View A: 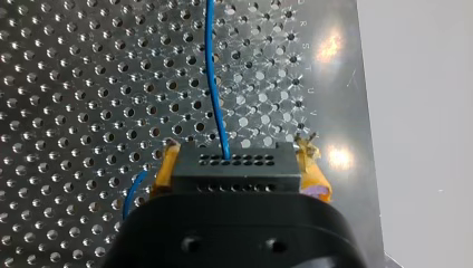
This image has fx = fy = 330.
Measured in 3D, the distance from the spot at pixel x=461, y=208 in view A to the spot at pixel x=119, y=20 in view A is 37 cm.
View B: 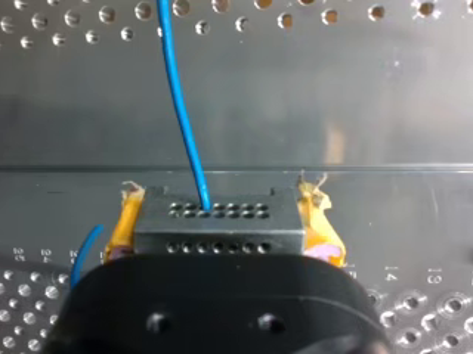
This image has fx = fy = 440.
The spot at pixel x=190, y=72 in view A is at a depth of 30 cm.
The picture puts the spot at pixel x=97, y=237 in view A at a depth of 30 cm.
